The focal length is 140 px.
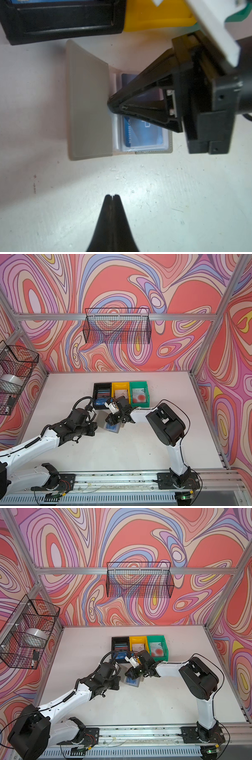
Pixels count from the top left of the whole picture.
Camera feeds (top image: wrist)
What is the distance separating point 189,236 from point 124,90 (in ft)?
0.688

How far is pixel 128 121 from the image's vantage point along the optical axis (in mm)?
176

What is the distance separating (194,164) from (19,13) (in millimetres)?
267

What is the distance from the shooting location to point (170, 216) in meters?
0.201

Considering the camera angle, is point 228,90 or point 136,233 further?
point 136,233

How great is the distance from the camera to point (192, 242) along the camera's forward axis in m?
0.212

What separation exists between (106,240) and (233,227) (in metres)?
0.279

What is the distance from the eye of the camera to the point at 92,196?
0.522 feet

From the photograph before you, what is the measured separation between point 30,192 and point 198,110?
169 mm

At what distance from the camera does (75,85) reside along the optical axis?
0.407 ft

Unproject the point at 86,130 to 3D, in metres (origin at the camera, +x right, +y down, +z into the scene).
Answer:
(-0.038, 0.003, 0.130)

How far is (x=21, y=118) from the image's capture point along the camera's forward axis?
0.137 metres

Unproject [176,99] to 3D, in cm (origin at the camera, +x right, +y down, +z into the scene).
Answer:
(4.2, -2.2, 12.5)

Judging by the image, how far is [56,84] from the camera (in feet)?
0.504

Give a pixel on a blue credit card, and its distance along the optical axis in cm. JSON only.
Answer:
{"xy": [145, 135], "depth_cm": 18.4}

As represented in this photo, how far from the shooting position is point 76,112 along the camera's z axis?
0.122 meters

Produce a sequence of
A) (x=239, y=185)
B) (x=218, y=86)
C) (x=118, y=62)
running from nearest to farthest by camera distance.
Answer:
(x=218, y=86)
(x=118, y=62)
(x=239, y=185)

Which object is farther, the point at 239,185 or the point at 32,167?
the point at 239,185
